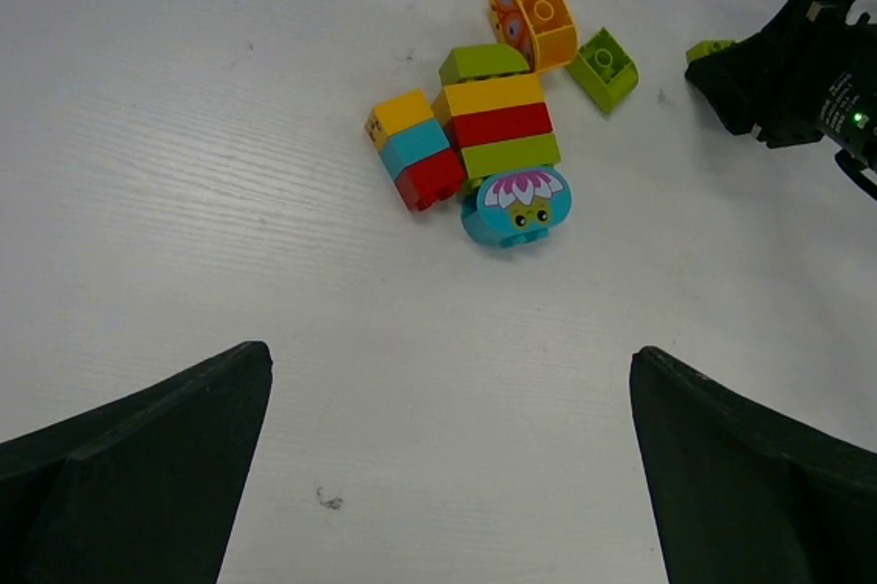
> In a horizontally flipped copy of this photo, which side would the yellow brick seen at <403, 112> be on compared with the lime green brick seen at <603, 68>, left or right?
Right.
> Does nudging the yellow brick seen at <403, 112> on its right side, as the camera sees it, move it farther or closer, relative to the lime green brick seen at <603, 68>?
Farther.
